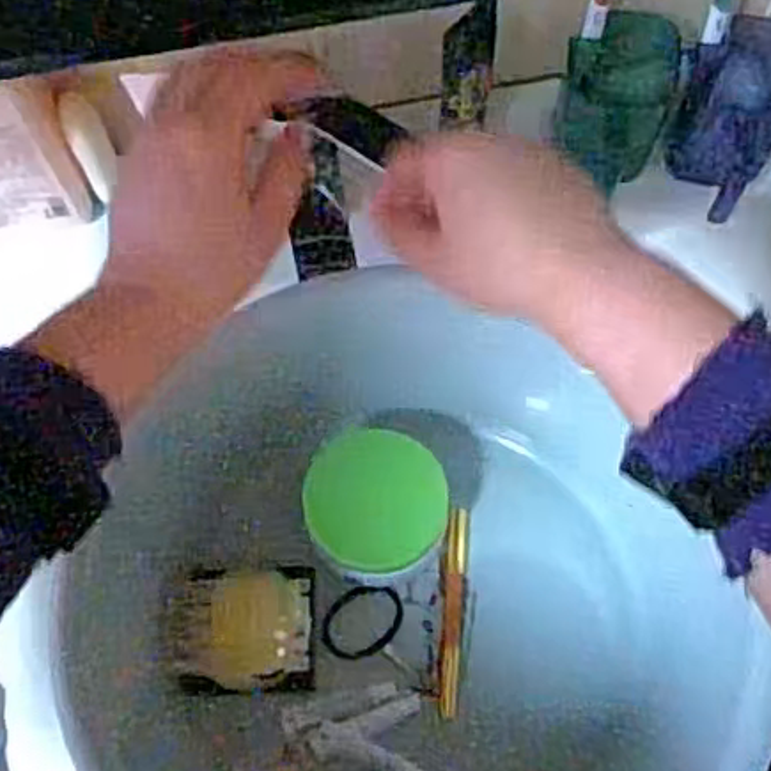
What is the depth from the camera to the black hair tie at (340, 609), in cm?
69.2
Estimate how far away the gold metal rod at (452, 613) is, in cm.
68.7
